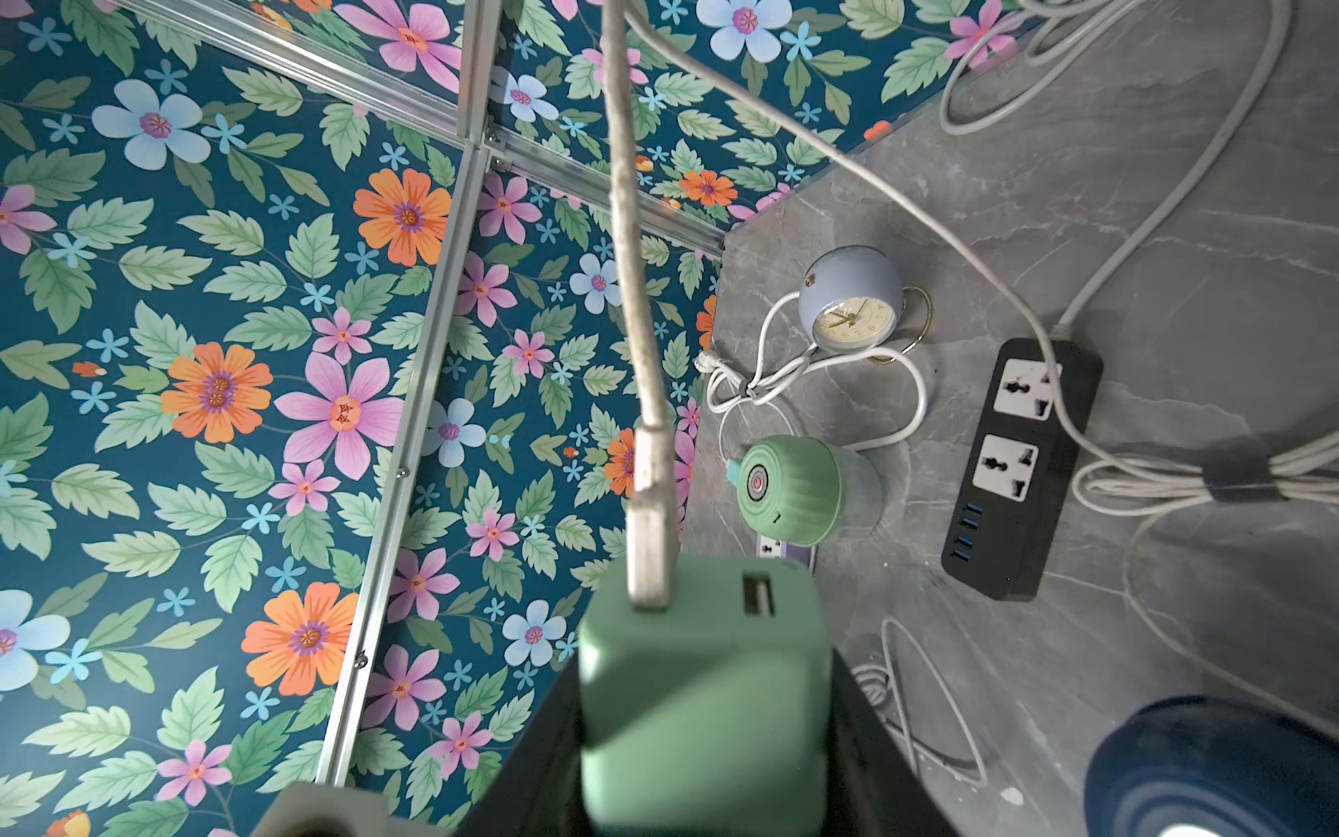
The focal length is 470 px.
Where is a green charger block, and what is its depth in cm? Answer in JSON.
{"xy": [708, 675], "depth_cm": 6.9}
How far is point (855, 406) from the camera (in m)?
0.465
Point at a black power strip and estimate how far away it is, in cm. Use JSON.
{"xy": [1025, 451], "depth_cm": 29.7}
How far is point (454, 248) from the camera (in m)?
0.619
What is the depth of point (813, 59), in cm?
45.4
